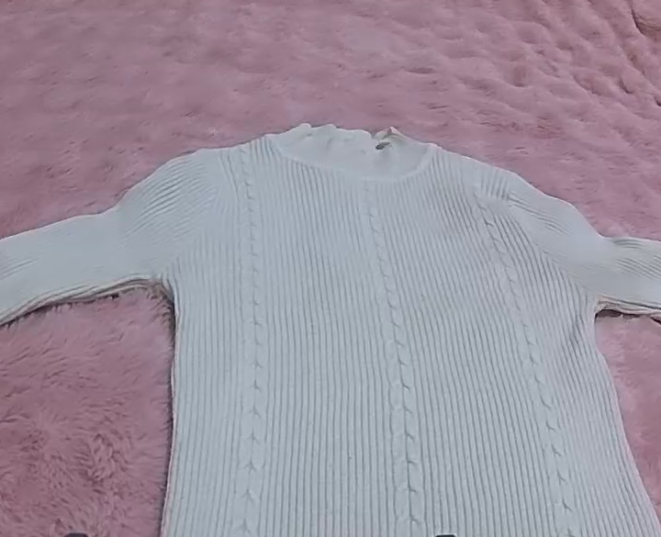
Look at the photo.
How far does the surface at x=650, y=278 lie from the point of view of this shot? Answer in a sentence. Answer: It's roughly 24.6 in from the lens.
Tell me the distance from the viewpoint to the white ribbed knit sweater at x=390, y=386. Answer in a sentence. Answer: That's 18.8 in.
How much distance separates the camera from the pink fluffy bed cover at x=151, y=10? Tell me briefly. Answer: 40.1 in or so.
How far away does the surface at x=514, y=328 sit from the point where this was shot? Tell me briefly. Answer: 21.3 in from the camera.
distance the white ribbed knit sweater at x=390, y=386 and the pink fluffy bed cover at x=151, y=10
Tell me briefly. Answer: About 31.6 in apart.
